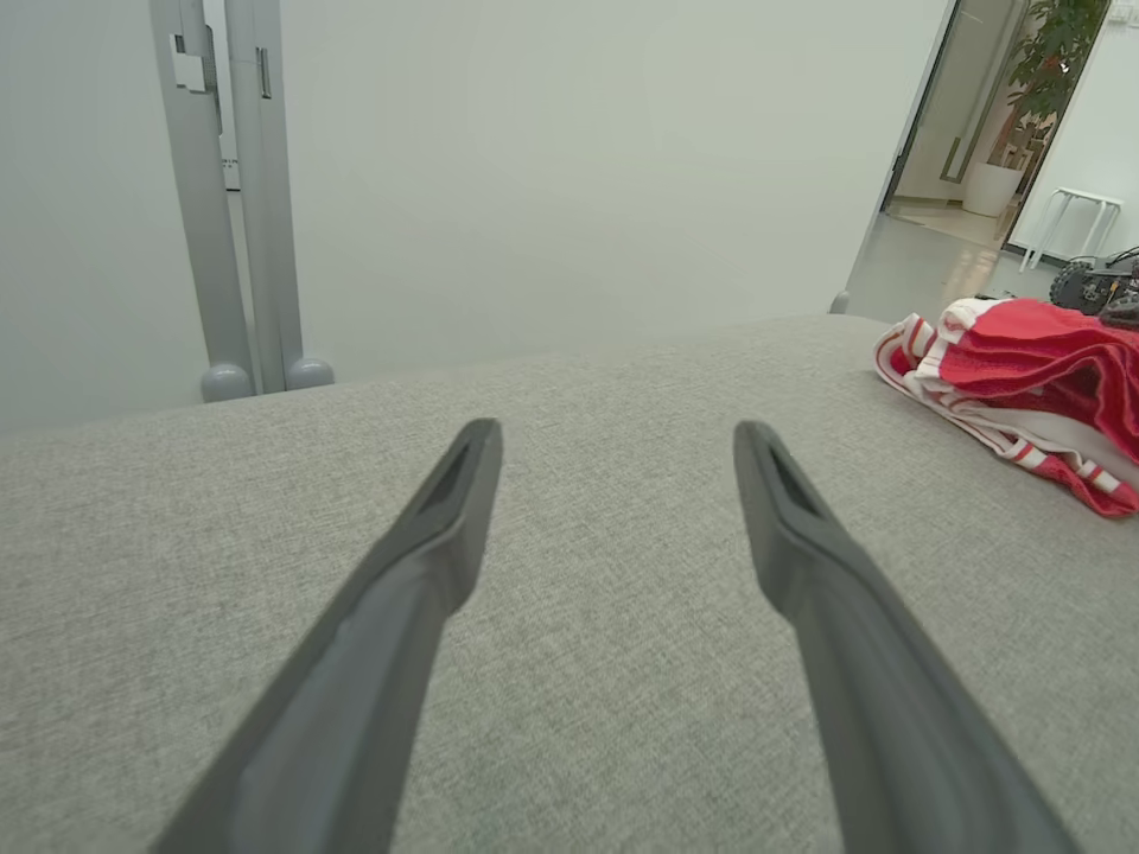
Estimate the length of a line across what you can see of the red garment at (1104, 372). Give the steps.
Actual size ≈ 5.1 cm
Edges: (1085, 423), (1121, 330)
Size in pixels = sqrt((1121 - 1085)^2 + (423 - 330)^2) = 100 px
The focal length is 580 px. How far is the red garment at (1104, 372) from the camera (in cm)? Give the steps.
Depth = focal length * actual size / size in pixels = 580 * 5.1 / 100 = 29.6 cm
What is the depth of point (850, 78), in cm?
82.5
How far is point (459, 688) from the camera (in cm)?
14.9
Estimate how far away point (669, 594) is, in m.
0.19
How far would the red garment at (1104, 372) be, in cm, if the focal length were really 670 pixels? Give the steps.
Depth = focal length * actual size / size in pixels = 670 * 5.1 / 100 = 34.2 cm
